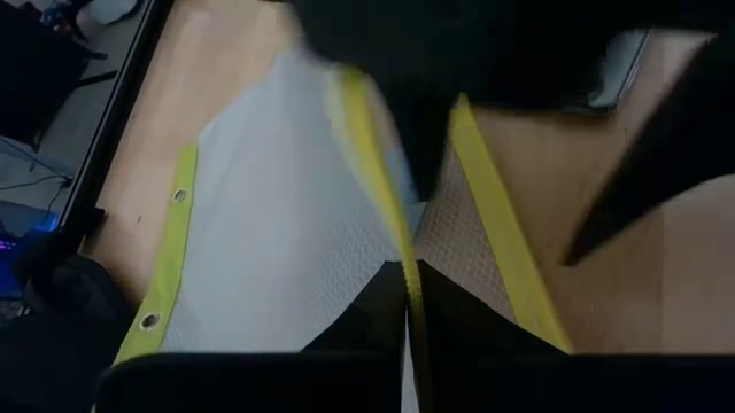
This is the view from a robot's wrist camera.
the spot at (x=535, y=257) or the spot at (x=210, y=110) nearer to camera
The spot at (x=535, y=257)
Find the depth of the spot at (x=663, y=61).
17.5 centimeters
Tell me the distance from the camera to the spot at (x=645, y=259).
15.5 centimeters
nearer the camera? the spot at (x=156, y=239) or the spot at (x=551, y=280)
The spot at (x=551, y=280)
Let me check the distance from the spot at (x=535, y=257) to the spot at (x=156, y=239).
30.0 centimeters
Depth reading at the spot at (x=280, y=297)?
22.0 centimeters
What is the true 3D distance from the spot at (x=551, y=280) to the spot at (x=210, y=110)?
31.2 centimeters
